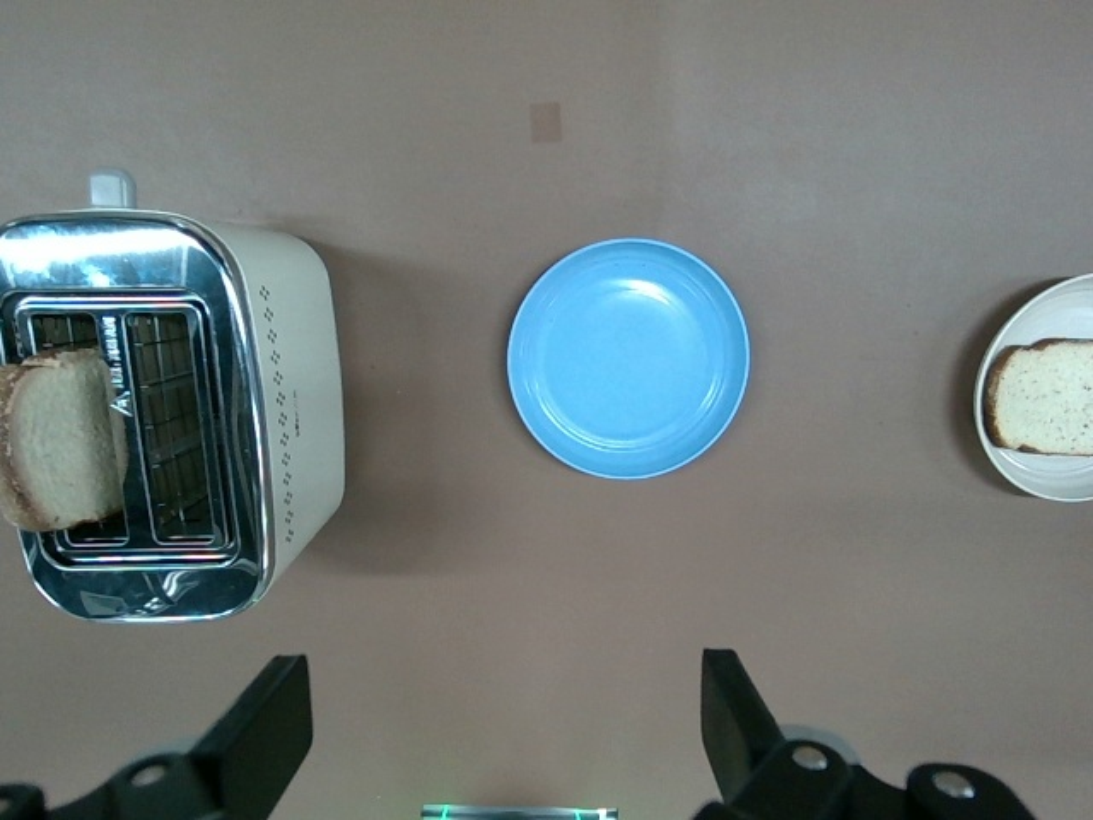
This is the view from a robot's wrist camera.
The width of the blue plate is 7.8 inches.
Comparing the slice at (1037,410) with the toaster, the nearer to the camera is the toaster.
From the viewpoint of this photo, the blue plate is 21.9 inches away.
